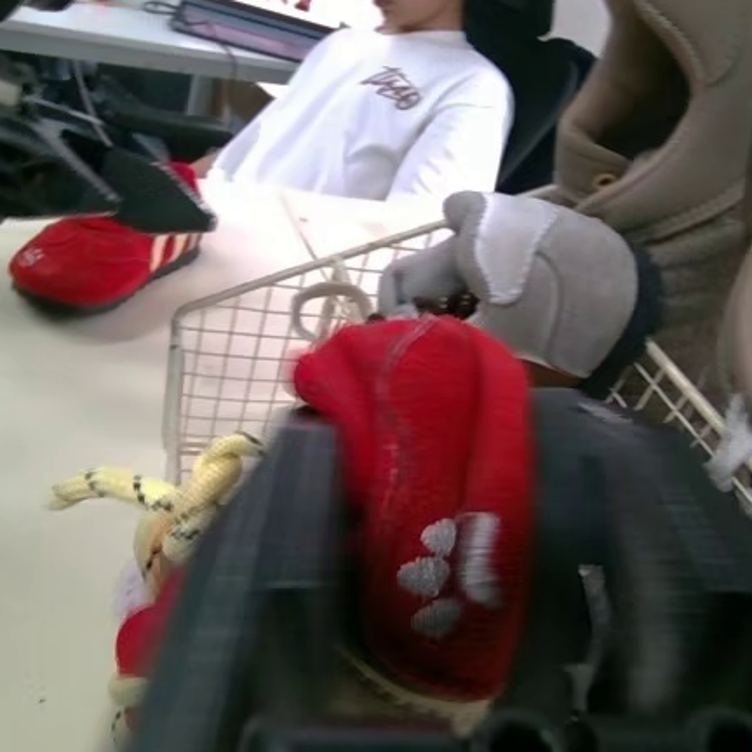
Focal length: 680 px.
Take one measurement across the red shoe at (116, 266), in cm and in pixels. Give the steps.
Real size ~ 12.1 cm
Edges: (9, 266), (185, 266)
Size in the image = 185 - 9 = 176 px
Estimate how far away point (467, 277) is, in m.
0.19
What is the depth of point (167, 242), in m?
0.48
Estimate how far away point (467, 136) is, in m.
0.88
